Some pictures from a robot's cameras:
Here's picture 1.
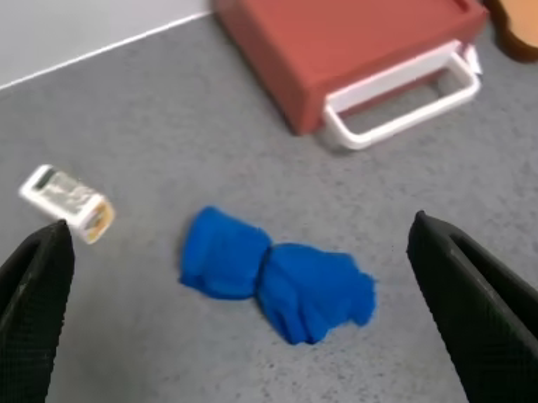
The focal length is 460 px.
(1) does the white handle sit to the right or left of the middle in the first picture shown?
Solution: right
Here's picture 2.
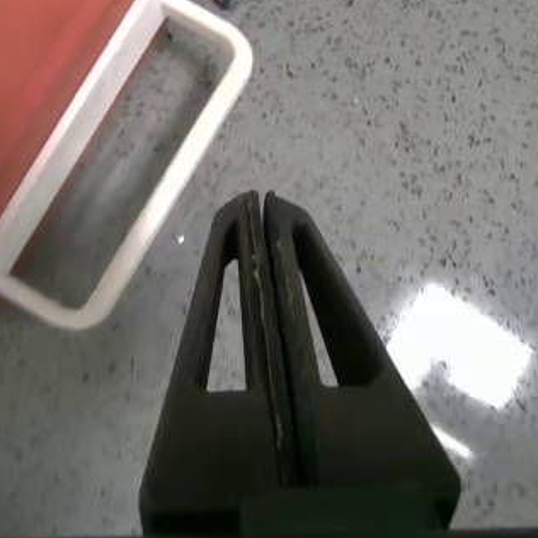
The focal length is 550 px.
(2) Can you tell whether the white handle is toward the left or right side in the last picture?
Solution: left
